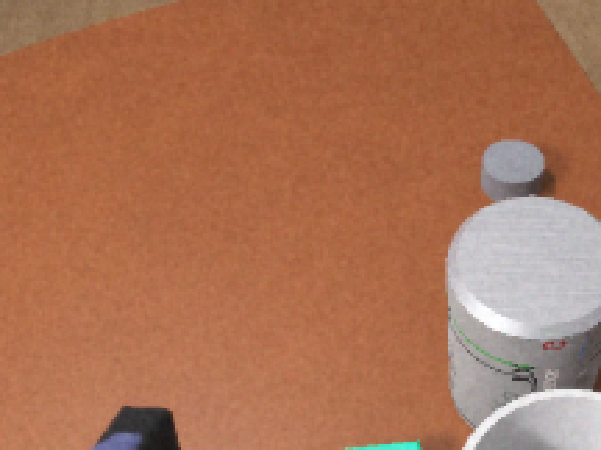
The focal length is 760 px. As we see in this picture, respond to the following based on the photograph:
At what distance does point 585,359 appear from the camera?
291 millimetres

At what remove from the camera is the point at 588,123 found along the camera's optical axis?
0.492m

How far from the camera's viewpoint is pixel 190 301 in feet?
1.468

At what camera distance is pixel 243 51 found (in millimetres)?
603

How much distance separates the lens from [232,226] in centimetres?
48.0

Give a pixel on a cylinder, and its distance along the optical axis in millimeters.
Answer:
(513, 170), 445 millimeters

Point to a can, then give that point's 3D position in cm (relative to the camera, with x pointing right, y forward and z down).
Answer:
(530,301), at (8.8, 27.9, 2.9)

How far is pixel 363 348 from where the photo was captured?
40.5 cm

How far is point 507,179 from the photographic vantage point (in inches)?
17.36
